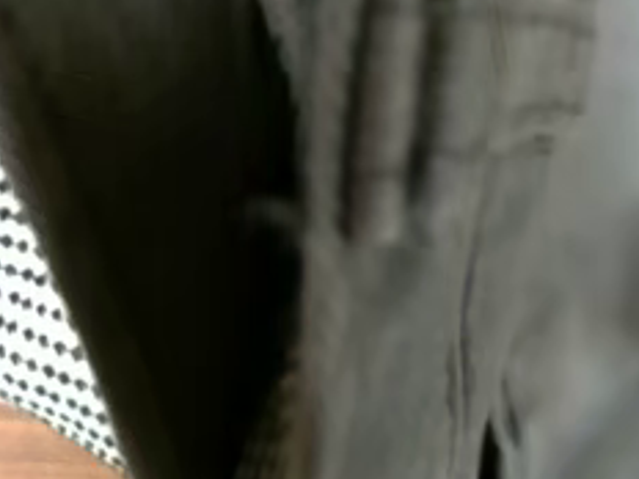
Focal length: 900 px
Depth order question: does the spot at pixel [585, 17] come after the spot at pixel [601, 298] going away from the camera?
nope
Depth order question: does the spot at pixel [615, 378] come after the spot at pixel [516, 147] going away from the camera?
yep
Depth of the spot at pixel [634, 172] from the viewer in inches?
10.0in
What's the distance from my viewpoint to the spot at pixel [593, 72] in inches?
9.3in
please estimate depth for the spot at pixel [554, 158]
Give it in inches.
9.6in
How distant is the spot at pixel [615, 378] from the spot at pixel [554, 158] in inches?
3.2in
